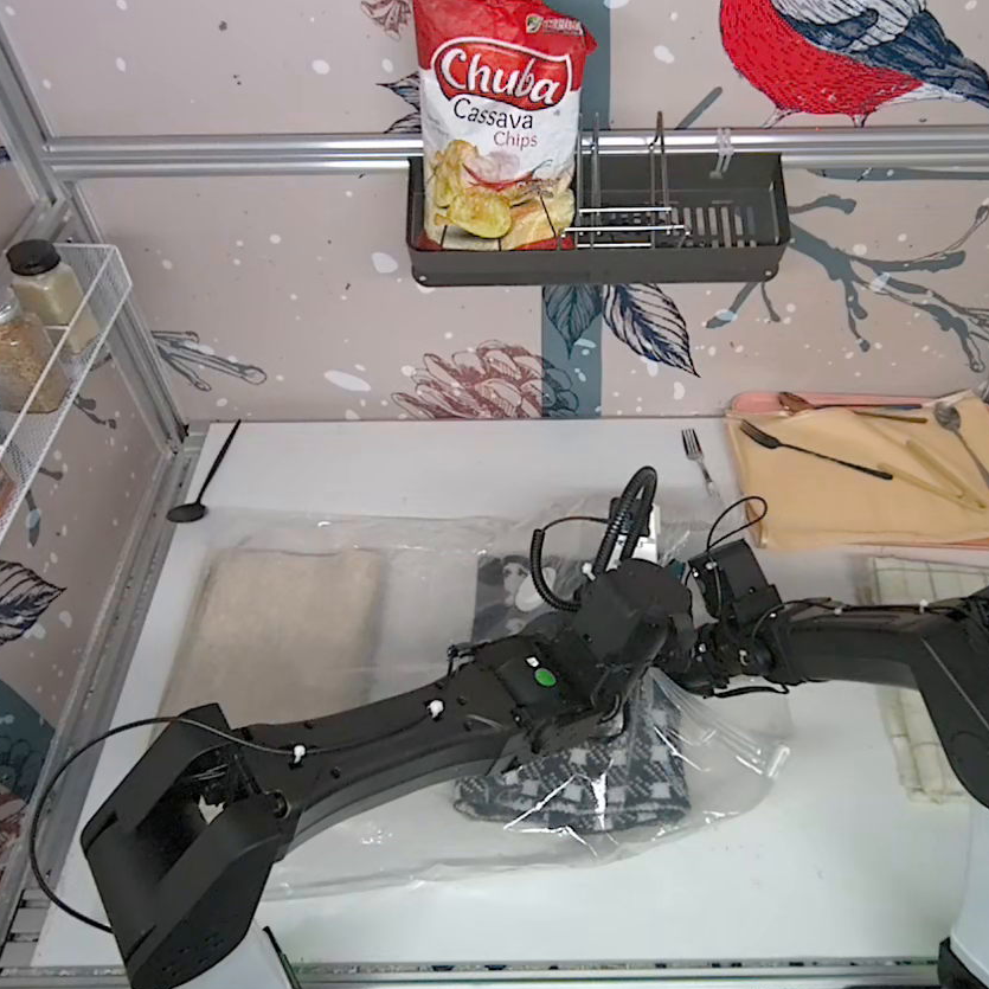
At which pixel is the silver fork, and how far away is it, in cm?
(692, 445), 120.5 cm
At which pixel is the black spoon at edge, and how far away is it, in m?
(192, 512), 1.141 m
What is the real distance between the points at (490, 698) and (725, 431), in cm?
73.7
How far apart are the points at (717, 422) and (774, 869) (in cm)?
62.1
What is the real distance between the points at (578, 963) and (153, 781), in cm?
51.0
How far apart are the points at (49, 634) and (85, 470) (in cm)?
21.5
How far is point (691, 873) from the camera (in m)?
0.842
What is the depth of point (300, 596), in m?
1.005
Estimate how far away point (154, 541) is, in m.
1.139
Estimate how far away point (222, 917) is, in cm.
44.1
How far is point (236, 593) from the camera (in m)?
1.017
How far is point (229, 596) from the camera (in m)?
1.015
